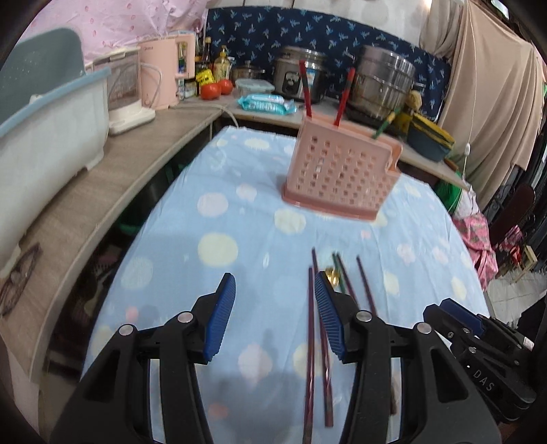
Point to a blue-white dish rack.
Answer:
(44,130)

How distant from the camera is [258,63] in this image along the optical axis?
0.954 metres

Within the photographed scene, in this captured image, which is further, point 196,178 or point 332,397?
point 196,178

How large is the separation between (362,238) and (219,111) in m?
0.509

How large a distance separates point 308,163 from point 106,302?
1.113ft

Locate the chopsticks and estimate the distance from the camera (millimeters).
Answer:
(311, 328), 215 millimeters

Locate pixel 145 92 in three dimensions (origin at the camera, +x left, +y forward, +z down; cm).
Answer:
(38.4, 45.1, -38.4)

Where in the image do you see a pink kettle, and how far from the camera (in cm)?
[161,75], 39.4 cm

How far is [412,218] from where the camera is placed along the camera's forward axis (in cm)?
40.3

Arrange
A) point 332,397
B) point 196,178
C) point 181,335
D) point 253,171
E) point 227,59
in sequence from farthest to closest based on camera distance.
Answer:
1. point 227,59
2. point 253,171
3. point 196,178
4. point 332,397
5. point 181,335

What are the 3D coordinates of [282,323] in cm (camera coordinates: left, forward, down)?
(-1.0, 21.6, 11.5)

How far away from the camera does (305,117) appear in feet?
0.867

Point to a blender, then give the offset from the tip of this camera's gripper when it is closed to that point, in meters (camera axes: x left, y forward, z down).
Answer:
(127, 92), offset (0.388, 0.244, -0.375)

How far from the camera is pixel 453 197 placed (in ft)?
2.473

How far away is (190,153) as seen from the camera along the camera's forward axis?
0.454m

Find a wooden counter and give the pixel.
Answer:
(85,205)

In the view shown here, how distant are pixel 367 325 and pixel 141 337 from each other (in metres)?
0.091

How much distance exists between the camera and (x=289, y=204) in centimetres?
34.9

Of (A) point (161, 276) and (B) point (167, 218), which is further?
(B) point (167, 218)

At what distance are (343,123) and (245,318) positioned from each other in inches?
12.48

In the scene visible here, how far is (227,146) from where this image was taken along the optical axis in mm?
451

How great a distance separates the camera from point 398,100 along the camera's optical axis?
0.674 metres
